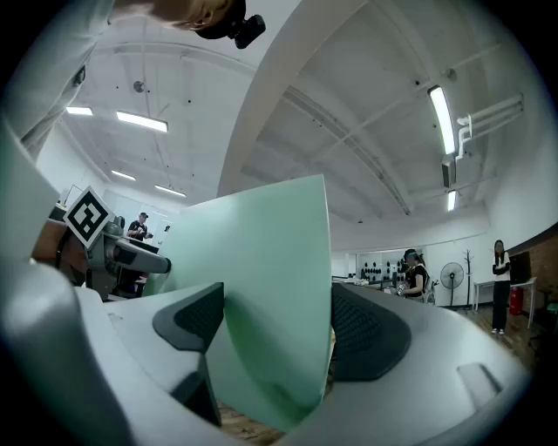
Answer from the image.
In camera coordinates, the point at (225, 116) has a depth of 2114 millimetres.
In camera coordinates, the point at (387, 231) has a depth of 4761 millimetres.
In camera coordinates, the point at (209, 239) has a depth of 127 millimetres.
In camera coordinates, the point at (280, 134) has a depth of 2399 millimetres.
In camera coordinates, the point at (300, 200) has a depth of 112 millimetres.
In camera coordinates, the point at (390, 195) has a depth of 3392 millimetres.
